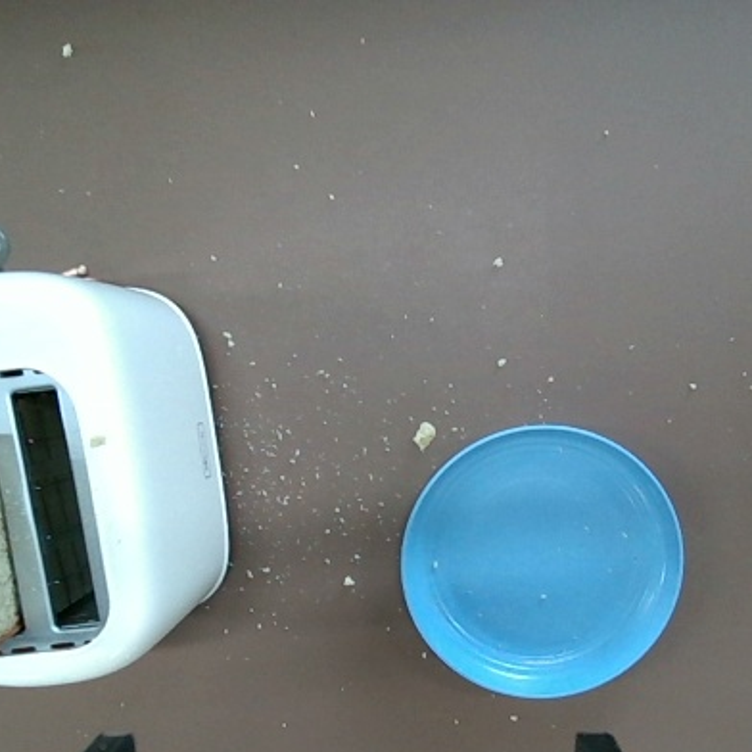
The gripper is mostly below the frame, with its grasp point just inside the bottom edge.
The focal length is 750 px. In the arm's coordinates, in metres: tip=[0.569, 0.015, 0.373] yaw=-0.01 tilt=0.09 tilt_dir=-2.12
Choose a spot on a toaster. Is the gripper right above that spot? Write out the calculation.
Toaster: pixel (81, 375)
Spot straight below the gripper: (414, 468)
Offset right in the picture ≈ -0.163 m
Offset up in the picture ≈ 0.077 m
Picture right, in the arm's axes = (cos(yaw), sin(yaw)) = (cos(-0.01), sin(-0.01)) = (1.000, -0.010)
Picture up, in the arm's axes = (-sin(yaw), cos(yaw)) = (0.010, 1.000)
Move = offset right × picture right + offset up × picture up = -0.163 × (1.000, -0.010) + 0.077 × (0.010, 1.000) = (-0.162, 0.079) m
Goal = tip + move = (0.569, 0.015) + (-0.162, 0.079) = (0.407, 0.094) m
Distance to move = √((-0.162)² + 0.079²) = 0.180 m
Lined up (within 0.02 m)? 0.180 ≥ 0.02, so no
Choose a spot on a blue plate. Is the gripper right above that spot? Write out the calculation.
Blue plate: pixel (541, 564)
Spot straight below the gripper: (414, 468)
Offset right in the picture ≈ 0.092 m
Offset up in the picture ≈ -0.072 m
Picture right, in the arm's axes = (cos(yaw), sin(yaw)) = (cos(-0.01), sin(-0.01)) = (1.000, -0.010)
Picture up, in the arm's axes = (-sin(yaw), cos(yaw)) = (0.010, 1.000)
Move = offset right × picture right + offset up × picture up = 0.092 × (1.000, -0.010) + (-0.072) × (0.010, 1.000) = (0.091, -0.073) m
Goal = tip + move = (0.569, 0.015) + (0.091, -0.073) = (0.660, -0.058) m
Distance to move = √(0.091² + (-0.073)²) = 0.117 m
Lined up (within 0.02 m)? 0.117 ≥ 0.02, so no
